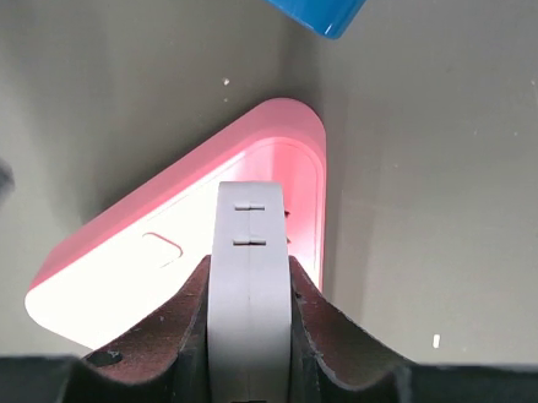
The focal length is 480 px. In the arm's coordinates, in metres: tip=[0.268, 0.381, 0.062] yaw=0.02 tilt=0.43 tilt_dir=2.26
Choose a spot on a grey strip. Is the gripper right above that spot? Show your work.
Grey strip: pixel (253, 330)
Going straight down, the gripper lands at: (287, 191)
Offset right in the picture ≈ 0.015 m (measured in the arm's xy plane; from this camera angle, the point appears left of the landing spot)
Offset up in the picture ≈ 0.026 m (measured in the arm's xy plane; from this camera angle, the point appears below the landing spot)
Picture right, in the arm's axes = (cos(yaw), sin(yaw)) = (cos(0.02), sin(0.02)) = (1.000, 0.020)
Picture up, in the arm's axes = (-sin(yaw), cos(yaw)) = (-0.020, 1.000)
Move = offset right × picture right + offset up × picture up = 0.015 × (1.000, 0.020) + 0.026 × (-0.020, 1.000) = (0.014, 0.026) m
Goal = tip + move = (0.268, 0.381) + (0.014, 0.026) = (0.282, 0.407) m
Length of the move = √(0.014² + 0.026²) = 0.030 m
Lined up (within 0.02 m)? 0.030 ≥ 0.02, so no
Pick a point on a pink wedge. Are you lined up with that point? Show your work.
Pink wedge: pixel (167, 256)
Going straight down, the gripper lands at: (287, 191)
Offset right in the picture ≈ -0.033 m
Offset up in the picture ≈ -0.009 m
Picture right, in the arm's axes = (cos(yaw), sin(yaw)) = (cos(0.02), sin(0.02)) = (1.000, 0.020)
Picture up, in the arm's axes = (-sin(yaw), cos(yaw)) = (-0.020, 1.000)
Move = offset right × picture right + offset up × picture up = -0.033 × (1.000, 0.020) + (-0.009) × (-0.020, 1.000) = (-0.033, -0.010) m
Goal = tip + move = (0.268, 0.381) + (-0.033, -0.010) = (0.235, 0.371) m
Length of the move = √((-0.033)² + (-0.010)²) = 0.034 m
Lined up (within 0.02 m)? 0.034 ≥ 0.02, so no
